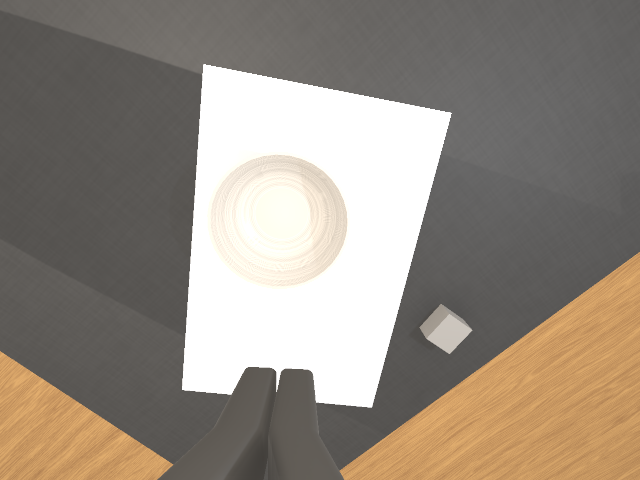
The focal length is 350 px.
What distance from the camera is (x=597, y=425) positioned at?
1.69 metres

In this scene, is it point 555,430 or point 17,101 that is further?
point 555,430

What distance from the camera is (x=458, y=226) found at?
420 millimetres

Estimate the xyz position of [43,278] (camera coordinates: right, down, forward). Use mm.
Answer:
(-326, 45, 408)

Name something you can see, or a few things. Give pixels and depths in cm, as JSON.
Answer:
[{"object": "block", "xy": [445, 329], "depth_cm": 43.4}]

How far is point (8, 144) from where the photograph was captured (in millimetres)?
361

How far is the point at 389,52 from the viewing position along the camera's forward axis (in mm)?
356

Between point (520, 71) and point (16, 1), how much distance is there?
1.645 ft

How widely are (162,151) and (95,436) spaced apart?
5.581ft

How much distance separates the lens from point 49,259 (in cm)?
40.1

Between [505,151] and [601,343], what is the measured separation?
5.368 feet

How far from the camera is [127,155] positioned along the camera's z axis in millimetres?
371

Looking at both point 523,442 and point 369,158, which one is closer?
point 369,158

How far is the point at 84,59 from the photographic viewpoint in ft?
1.12

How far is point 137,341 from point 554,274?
544 millimetres

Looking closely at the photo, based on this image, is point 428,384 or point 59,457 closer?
point 428,384

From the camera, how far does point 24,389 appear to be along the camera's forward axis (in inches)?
55.98

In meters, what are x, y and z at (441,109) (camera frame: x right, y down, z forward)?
(0.132, -0.142, 0.377)
